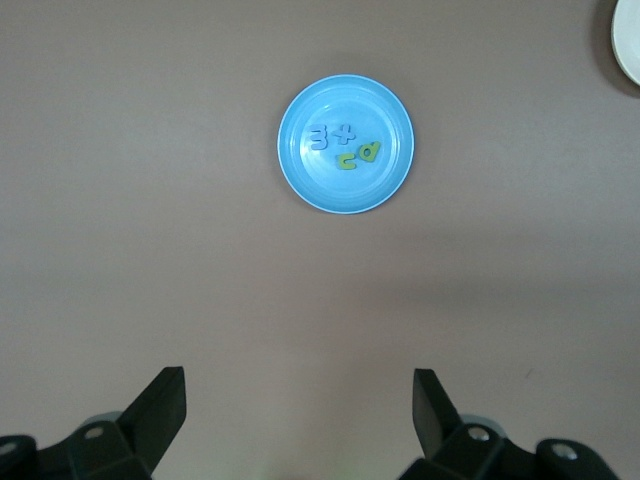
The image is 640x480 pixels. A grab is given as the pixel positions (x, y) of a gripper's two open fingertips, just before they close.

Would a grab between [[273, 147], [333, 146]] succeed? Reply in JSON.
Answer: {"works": true}

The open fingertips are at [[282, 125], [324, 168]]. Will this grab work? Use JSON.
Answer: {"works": false, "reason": "too_narrow"}

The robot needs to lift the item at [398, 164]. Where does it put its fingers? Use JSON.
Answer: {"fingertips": [[279, 118], [334, 142]]}

